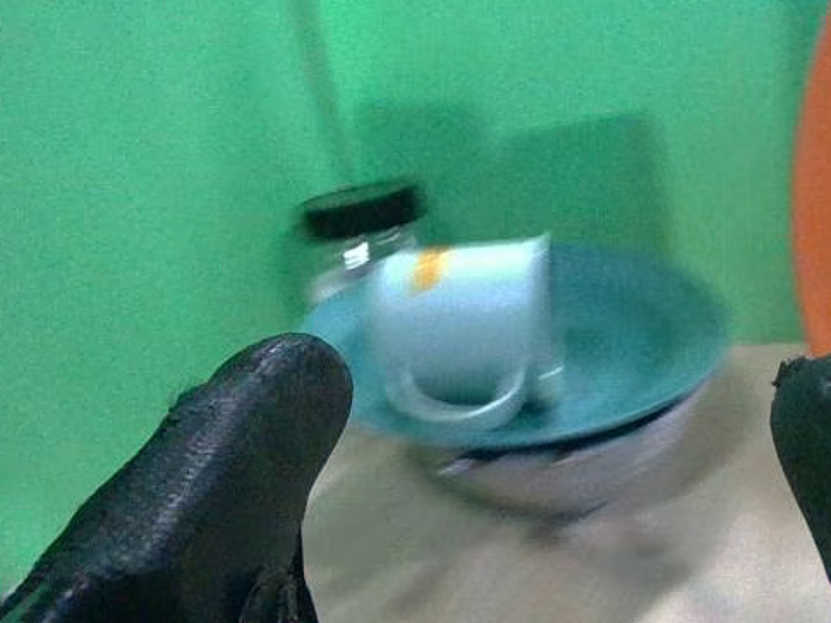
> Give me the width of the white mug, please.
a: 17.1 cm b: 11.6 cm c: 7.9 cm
c: 7.9 cm
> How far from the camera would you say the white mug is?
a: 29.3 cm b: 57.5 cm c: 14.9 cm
a: 29.3 cm
